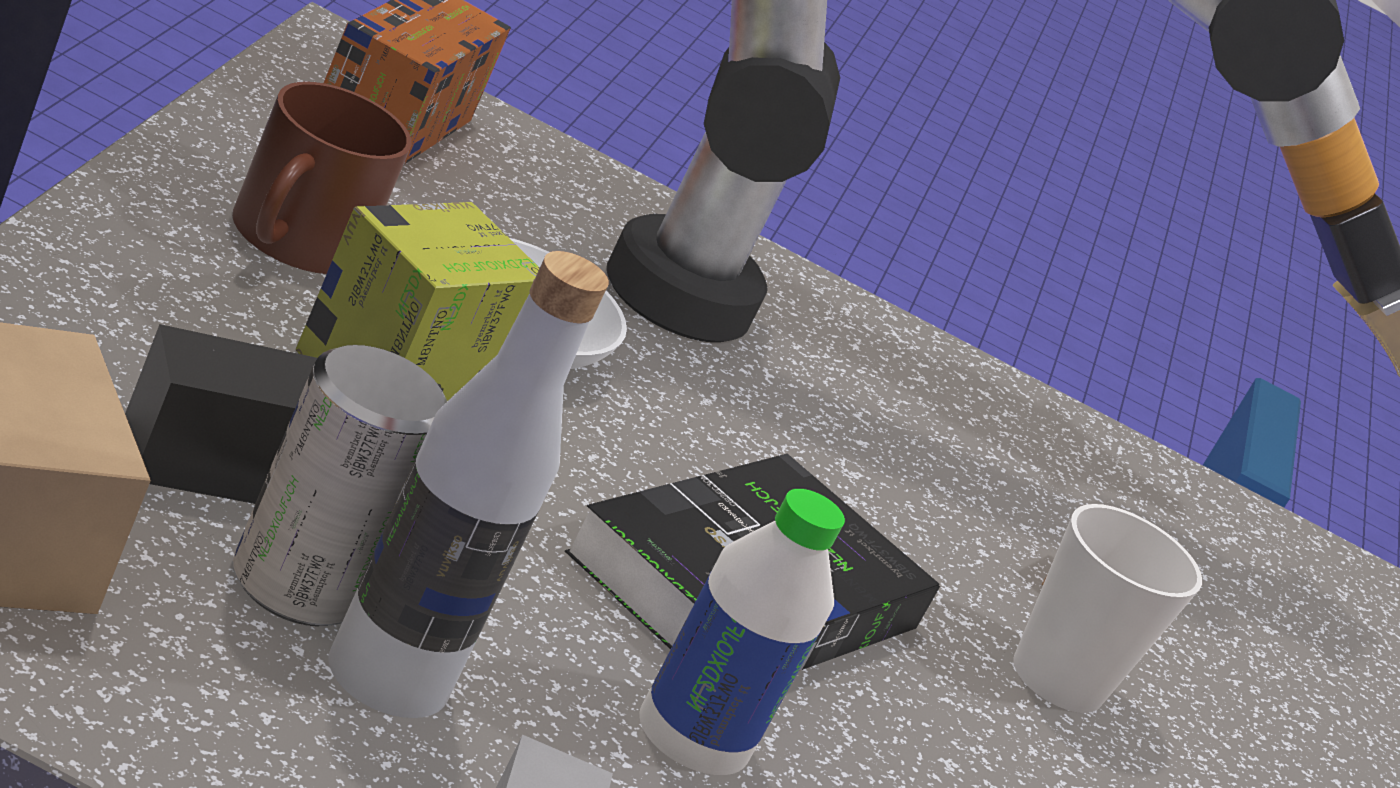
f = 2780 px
Prompt: the camera and the bottle seen at x=745, y=639 more than 0.9 m apart? True or false?
Response: true

Prompt: What's the 3D distance the cup seen at x=1102, y=606 to the box seen at x=422, y=289? Report lengths in meters. Round it. Leave out the unit.
Response: 0.4

Prompt: Of pixel x=110, y=575 and pixel x=724, y=374, which lies nearer to the camera?
Response: pixel x=110, y=575

Prompt: Length of the straight line joining pixel x=724, y=374 and the bottle seen at x=745, y=639? Report lengths in meters. Round it. Leave out the unit.
Response: 0.4

Prompt: Check: the box seen at x=422, y=289 nearer than 1 m to camera? True or false?
Response: false

Prompt: Which has the larger depth value, pixel x=227, y=293 or pixel x=19, y=736?
Response: pixel x=227, y=293

Prompt: Check: the cup seen at x=1102, y=606 nearer than 1 m to camera? True or false?
Response: false

Prompt: Distance from pixel x=110, y=575 to pixel x=227, y=293? Report lengths in meters. Round it. Leave out the unit.
Response: 0.3

